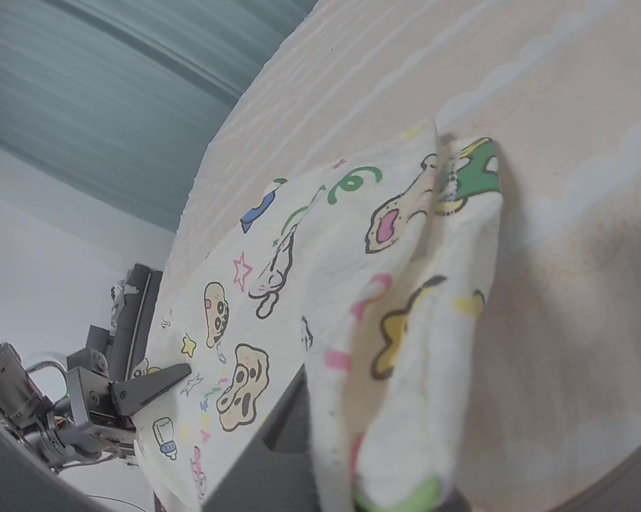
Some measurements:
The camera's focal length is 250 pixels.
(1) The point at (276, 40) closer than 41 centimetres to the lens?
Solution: no
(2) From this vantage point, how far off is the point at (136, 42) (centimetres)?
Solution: Looks like 87.1 centimetres.
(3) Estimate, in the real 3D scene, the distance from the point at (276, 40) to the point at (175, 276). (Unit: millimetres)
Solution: About 1279 millimetres.
